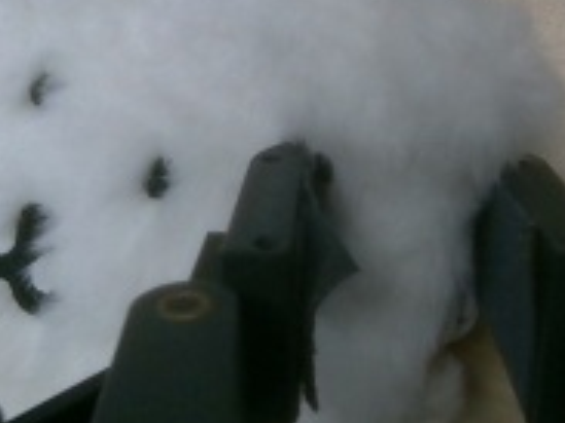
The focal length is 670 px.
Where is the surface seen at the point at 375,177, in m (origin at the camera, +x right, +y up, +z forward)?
(0.013, 0.005, 0.094)

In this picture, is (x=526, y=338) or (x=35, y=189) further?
(x=35, y=189)

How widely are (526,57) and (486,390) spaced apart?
0.185 feet

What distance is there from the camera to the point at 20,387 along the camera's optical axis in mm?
124

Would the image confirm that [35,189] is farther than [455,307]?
Yes

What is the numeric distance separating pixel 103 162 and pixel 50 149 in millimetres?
12

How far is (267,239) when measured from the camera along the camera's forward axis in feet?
0.245

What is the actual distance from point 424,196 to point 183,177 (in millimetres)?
41

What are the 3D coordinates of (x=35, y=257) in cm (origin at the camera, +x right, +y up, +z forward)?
(-4.4, -0.8, 12.4)

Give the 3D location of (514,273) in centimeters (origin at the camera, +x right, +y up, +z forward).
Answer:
(2.8, -0.7, 8.0)

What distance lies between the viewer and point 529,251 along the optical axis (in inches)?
2.95

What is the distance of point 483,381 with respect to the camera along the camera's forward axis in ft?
0.370

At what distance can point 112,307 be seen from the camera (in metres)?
0.117

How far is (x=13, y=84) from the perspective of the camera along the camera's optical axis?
130mm

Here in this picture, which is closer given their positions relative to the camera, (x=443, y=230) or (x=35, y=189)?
(x=443, y=230)

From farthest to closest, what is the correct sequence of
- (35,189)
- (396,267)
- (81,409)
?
(35,189) → (396,267) → (81,409)

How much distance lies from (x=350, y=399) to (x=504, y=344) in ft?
0.075

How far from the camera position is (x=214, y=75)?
4.35 inches

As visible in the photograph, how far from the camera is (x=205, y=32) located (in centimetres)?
11.2

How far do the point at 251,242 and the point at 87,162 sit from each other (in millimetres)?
57

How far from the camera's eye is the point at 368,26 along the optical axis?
98mm

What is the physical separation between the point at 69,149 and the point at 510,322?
0.265 feet

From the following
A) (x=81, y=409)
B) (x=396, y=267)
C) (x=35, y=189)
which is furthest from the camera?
(x=35, y=189)
